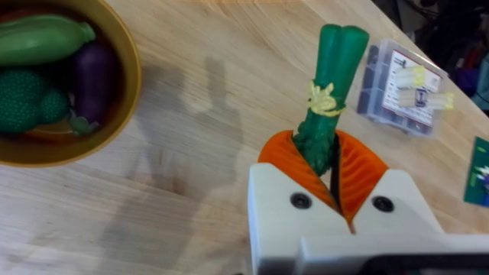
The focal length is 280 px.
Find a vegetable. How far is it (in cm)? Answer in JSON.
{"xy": [41, 38], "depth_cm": 23.3}
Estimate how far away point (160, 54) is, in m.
0.333
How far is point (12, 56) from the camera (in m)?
0.229
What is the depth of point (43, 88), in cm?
24.7
